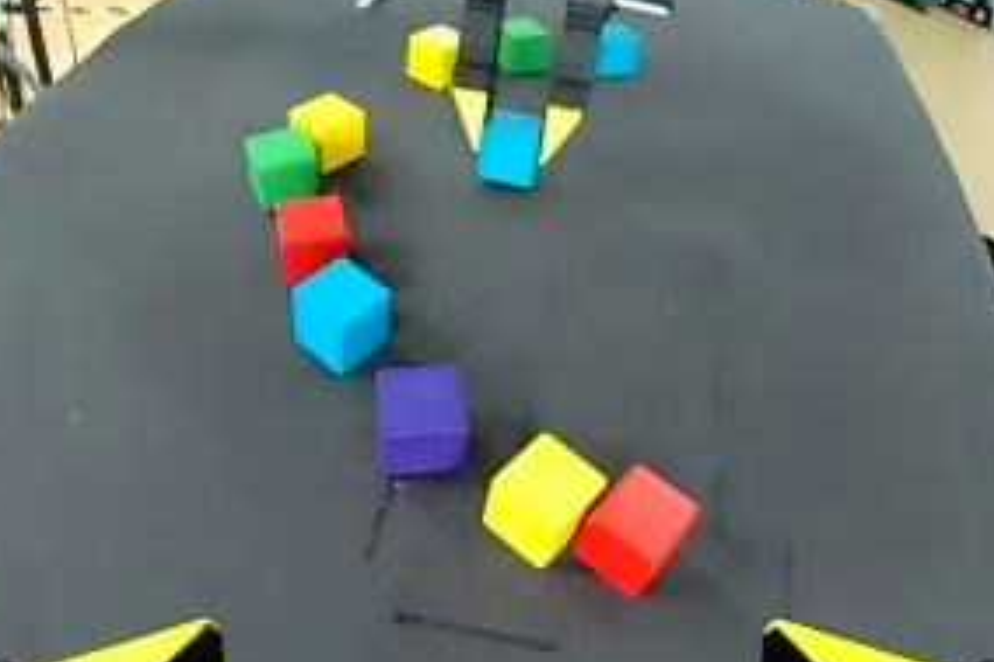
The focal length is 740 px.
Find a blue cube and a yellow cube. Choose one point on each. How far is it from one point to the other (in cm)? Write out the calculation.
Blue cube: pixel (337, 302), depth ~ 29.0 cm
Yellow cube: pixel (547, 488), depth ~ 25.0 cm
Offset in the image plane ~ 10.6 cm
Depth offset = 29.0 - 25.0 = 4.0 cm
Straight-line distance = sqrt(offset in the image plane**2 + depth offset**2) = sqrt(10.6**2 + 4.0**2) = 11.3 cm
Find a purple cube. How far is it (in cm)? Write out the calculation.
Location: (421, 397)
Edges: (425, 369), (425, 474)
Size in pixels = 474 - 369 = 105 px
Real size ~ 3.9 cm
Distance = focal length * real size / size in pixels = 740 * 3.9 / 105 = 27.5 cm
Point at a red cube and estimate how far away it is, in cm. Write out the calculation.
Location: (642, 523)
Edges: (600, 576), (669, 483)
Size in pixels = sqrt((669 - 600)**2 + (576 - 483)**2) = 116 px
Real size ~ 4.1 cm
Distance = focal length * real size / size in pixels = 740 * 4.1 / 116 = 26.2 cm
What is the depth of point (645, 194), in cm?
41.4
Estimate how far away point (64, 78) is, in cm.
43.2
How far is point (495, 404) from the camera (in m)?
0.308
